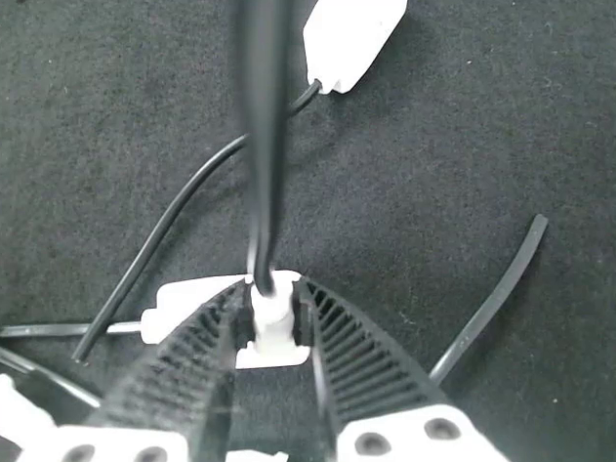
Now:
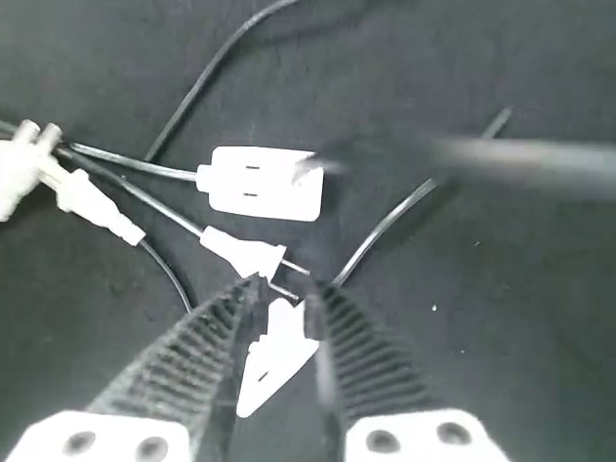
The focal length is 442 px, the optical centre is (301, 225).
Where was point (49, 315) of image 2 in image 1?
out of view
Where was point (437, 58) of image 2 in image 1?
[439, 173]
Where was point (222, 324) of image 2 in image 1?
on the gripper
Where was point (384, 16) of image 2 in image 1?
[365, 137]
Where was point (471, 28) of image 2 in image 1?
[472, 134]
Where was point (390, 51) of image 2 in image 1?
[379, 175]
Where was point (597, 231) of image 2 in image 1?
out of view
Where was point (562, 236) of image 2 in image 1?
out of view
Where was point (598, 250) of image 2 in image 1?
out of view
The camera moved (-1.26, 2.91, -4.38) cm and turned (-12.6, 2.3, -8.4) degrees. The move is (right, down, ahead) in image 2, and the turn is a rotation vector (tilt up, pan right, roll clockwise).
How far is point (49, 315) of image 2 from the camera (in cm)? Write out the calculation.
Same point in image 1: out of view, so can't triangulate
Depth by eye ≈ 21.3 cm
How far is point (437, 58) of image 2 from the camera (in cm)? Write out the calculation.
Same point in image 1: (439, 173)
Lens distortion: small
Without the rotation = (439, 173) rotated by (12.6, -2.3, 8.4) degrees = (439, 93)
Parallax in y = 93 − 58 = 35 px
Pixels from centre = 93 − 225 = -132 px
Depth = (focal length × move down − pixels from centre × move ahead) ÷ parallax = (442 × 2.91 − (-132) × (-4.38)) ÷ 35 = (1286.22 − 578.16) ÷ 35 = 708.06 ÷ 35 = 20.2 cm
